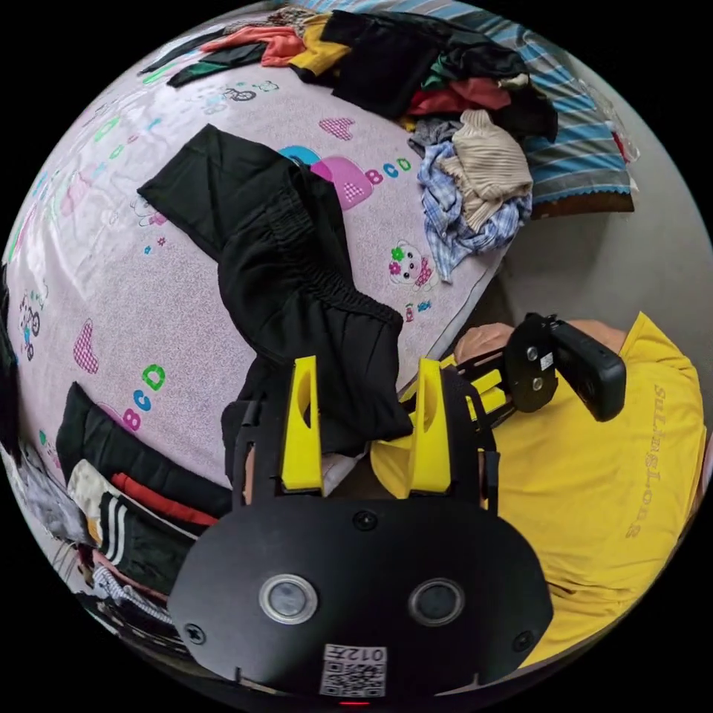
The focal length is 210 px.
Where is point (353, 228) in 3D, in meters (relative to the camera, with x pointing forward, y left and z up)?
(0.381, 0.015, 0.278)

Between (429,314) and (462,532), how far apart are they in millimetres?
509

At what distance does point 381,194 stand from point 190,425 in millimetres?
634

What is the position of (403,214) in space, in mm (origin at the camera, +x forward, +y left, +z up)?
(423, -104, 358)

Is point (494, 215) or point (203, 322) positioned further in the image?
point (494, 215)

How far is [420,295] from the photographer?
18.80 inches

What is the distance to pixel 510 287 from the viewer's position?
168.7 cm

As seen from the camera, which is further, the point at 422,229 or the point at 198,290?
the point at 422,229

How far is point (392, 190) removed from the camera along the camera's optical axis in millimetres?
399

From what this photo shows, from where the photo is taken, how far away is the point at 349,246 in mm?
385

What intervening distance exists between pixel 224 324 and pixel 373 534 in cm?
37.7

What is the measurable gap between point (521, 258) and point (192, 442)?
2331 millimetres

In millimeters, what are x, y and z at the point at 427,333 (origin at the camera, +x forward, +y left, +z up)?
(507, -169, 75)

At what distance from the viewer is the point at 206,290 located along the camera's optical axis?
28.8cm

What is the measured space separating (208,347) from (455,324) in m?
0.596

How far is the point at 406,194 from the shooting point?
417 mm

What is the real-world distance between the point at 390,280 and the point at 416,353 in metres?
0.186

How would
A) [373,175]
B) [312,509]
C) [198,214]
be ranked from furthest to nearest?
[373,175]
[198,214]
[312,509]

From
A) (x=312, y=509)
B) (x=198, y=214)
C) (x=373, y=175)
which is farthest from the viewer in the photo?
(x=373, y=175)

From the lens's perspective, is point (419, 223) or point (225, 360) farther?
point (419, 223)

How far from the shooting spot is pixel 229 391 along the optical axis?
0.336 metres

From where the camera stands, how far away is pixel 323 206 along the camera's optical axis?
0.326 metres

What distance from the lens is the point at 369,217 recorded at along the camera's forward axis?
0.389 meters
